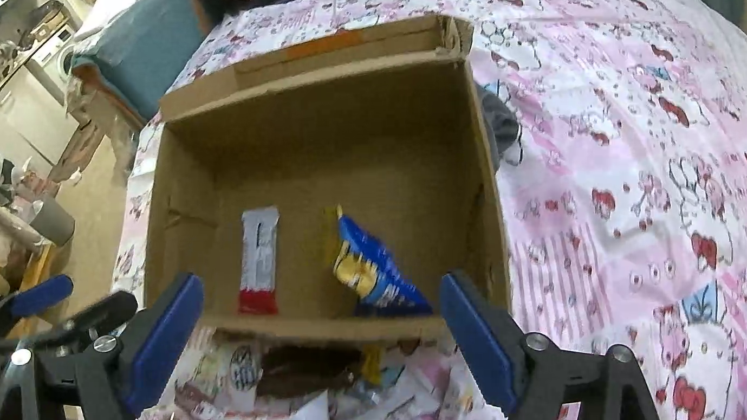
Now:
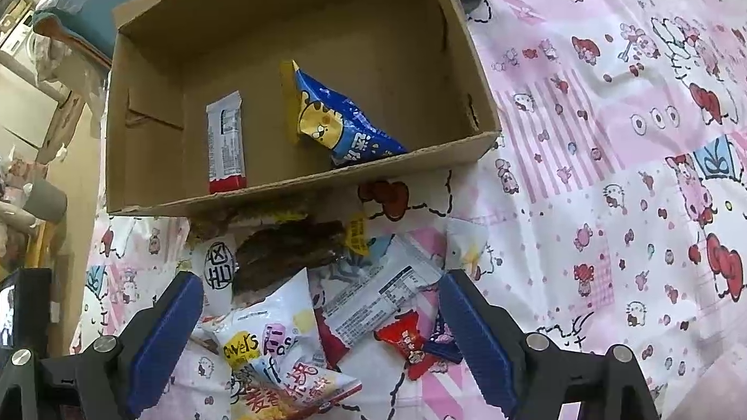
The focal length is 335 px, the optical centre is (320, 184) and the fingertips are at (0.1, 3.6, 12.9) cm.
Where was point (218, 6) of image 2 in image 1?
[265, 123]
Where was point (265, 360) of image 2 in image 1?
out of view
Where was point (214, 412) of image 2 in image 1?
out of view
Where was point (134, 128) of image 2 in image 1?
[173, 228]
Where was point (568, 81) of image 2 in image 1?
[581, 237]
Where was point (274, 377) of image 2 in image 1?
out of view
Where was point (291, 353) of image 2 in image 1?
out of view
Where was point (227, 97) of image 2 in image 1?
[264, 209]
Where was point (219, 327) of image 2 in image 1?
out of view
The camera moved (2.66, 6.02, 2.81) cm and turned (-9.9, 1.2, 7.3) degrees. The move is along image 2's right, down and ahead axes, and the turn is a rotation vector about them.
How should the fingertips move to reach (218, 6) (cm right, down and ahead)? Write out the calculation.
Same point in image 1: (265, 123)
Lens distortion: too large to triangulate
Depth by eye ≈ 26.1 cm
Right of the camera ≈ -9.2 cm
Down from the camera ≈ -16.0 cm
From the fingertips = (right, down, depth) − fingertips = (-9.2, -16.0, 26.1) − (0.1, 3.6, 12.9) = (-9.3, -19.6, 13.2) cm
Is that point where the fingertips would close? no
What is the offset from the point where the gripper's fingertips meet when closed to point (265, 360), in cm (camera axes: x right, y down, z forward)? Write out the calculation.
Same point in image 1: out of view, so can't triangulate
Depth by eye ≈ 16.8 cm
Right of the camera ≈ -3.1 cm
Down from the camera ≈ 9.9 cm
From the fingertips = (right, down, depth) − fingertips = (-3.1, 9.9, 16.8) − (0.1, 3.6, 12.9) = (-3.2, 6.3, 3.9) cm
Is that point where the fingertips would close? no
